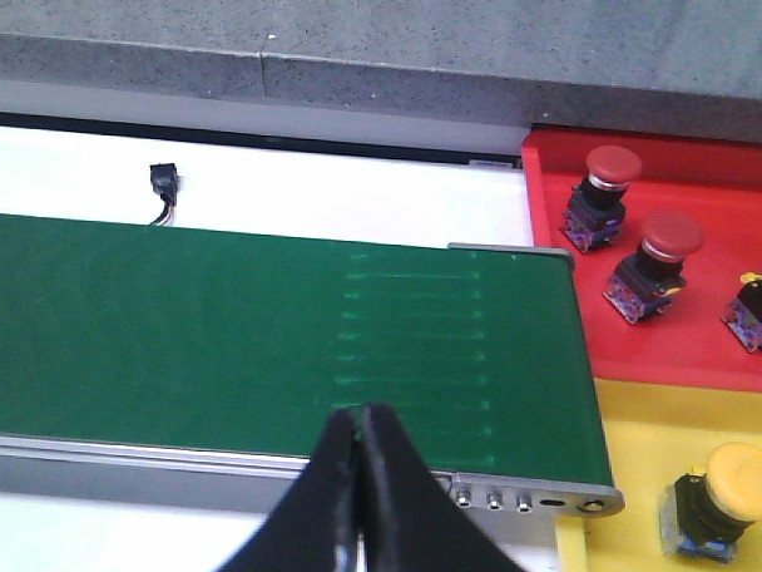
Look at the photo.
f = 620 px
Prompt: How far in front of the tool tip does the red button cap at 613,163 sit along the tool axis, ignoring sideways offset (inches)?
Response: The red button cap at 613,163 is 13.3 in ahead.

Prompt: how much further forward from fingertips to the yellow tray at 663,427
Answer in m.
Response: The yellow tray at 663,427: 0.232 m.

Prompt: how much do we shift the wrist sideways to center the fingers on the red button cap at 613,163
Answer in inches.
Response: I'd say 6.8 in to the right.

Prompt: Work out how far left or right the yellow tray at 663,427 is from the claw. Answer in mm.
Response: 184 mm to the right.

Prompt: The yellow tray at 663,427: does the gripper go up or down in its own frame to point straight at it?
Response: Move the gripper down.

